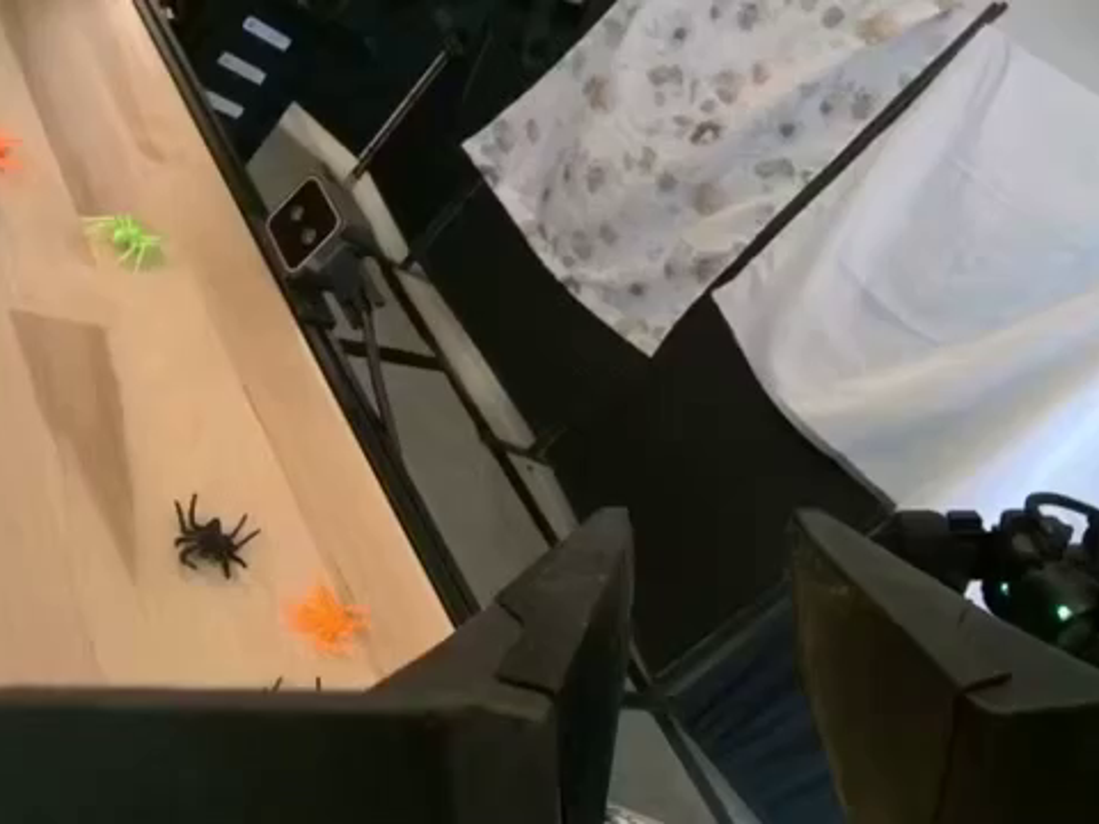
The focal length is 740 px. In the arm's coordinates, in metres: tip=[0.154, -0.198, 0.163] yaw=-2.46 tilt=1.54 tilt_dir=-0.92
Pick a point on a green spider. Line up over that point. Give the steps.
Green spider: at (138, 243)
Where the gripper would land: below the picture
Offset right in the picture ≈ -0.179 m
Offset up in the picture ≈ 0.249 m
Picture right, in the arm's axes = (cos(yaw), sin(yaw)) = (cos(-2.46), sin(-2.46)) = (-0.777, -0.630)
Picture up, in the arm's axes = (-sin(yaw), cos(yaw)) = (0.630, -0.777)
Move = offset right · picture right + offset up · picture up = -0.179 · (-0.777, -0.630) + 0.249 · (0.630, -0.777) = (0.296, -0.081) m
Goal = tip + move = (0.154, -0.198) + (0.296, -0.081) = (0.450, -0.279) m
Distance to move = √(0.296² + (-0.081)²) = 0.307 m
Lined up to begin with (within 0.02 m)? 0.307 ≥ 0.02, so no
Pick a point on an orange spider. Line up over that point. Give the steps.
Orange spider: at (321, 619)
Where the gripper would land: below the picture
Offset right in the picture ≈ -0.015 m
Offset up in the picture ≈ 0.132 m
Picture right, in the arm's axes = (cos(yaw), sin(yaw)) = (cos(-2.46), sin(-2.46)) = (-0.777, -0.630)
Picture up, in the arm's axes = (-sin(yaw), cos(yaw)) = (0.630, -0.777)
Move = offset right · picture right + offset up · picture up = -0.015 · (-0.777, -0.630) + 0.132 · (0.630, -0.777) = (0.095, -0.093) m
Goal = tip + move = (0.154, -0.198) + (0.095, -0.093) = (0.249, -0.291) m
Distance to move = √(0.095² + (-0.093)²) = 0.133 m
Lined up to begin with (within 0.02 m)? 0.133 ≥ 0.02, so no
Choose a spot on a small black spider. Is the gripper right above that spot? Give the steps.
Small black spider: at (204, 541)
Where the gripper would land: below the picture
Offset right in the picture ≈ -0.064 m
Offset up in the picture ≈ 0.131 m
Picture right, in the arm's axes = (cos(yaw), sin(yaw)) = (cos(-2.46), sin(-2.46)) = (-0.777, -0.630)
Picture up, in the arm's axes = (-sin(yaw), cos(yaw)) = (0.630, -0.777)
Move = offset right · picture right + offset up · picture up = -0.064 · (-0.777, -0.630) + 0.131 · (0.630, -0.777) = (0.132, -0.061) m
Goal = tip + move = (0.154, -0.198) + (0.132, -0.061) = (0.286, -0.259) m
Distance to move = √(0.132² + (-0.061)²) = 0.145 m
Lined up (within 0.02 m)? 0.145 ≥ 0.02, so no
